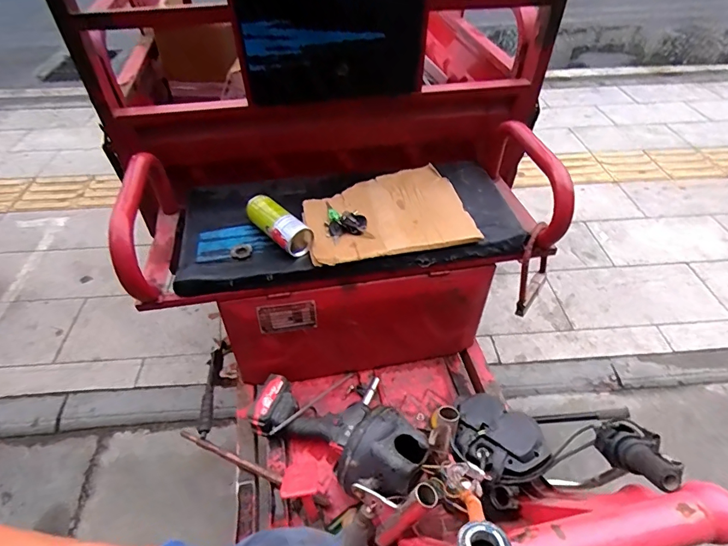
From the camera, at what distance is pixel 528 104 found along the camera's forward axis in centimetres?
95.4

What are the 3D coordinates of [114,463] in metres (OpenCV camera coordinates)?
(-0.655, 0.501, 1.141)

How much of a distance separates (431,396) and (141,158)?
0.768 metres

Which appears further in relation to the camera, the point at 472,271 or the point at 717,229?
the point at 717,229

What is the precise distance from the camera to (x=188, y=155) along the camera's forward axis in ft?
2.825

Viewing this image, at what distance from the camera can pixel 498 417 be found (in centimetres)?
85.4

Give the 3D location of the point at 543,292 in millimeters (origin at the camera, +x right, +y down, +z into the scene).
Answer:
(614, 68, 1481)

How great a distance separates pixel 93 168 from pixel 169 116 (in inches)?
50.30

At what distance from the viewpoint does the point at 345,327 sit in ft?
2.973

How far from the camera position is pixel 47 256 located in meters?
1.463

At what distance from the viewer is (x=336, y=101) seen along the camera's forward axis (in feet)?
2.874

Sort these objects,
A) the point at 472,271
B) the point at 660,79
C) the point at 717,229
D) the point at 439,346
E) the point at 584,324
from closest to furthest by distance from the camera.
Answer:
the point at 472,271, the point at 439,346, the point at 584,324, the point at 717,229, the point at 660,79

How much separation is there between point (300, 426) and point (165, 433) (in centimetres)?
53.1

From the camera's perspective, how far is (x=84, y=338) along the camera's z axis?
1307mm

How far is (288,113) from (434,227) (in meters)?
0.373

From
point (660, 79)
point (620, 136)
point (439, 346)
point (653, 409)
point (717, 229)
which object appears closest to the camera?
point (439, 346)

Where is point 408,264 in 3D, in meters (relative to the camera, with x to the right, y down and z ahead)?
(0.087, -0.016, 0.840)

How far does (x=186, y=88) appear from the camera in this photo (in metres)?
0.990

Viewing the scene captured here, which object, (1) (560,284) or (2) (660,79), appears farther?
(2) (660,79)

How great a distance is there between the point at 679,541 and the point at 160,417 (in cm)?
117.2

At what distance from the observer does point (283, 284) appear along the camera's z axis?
809mm

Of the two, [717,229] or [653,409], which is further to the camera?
[717,229]

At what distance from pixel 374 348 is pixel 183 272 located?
438 millimetres
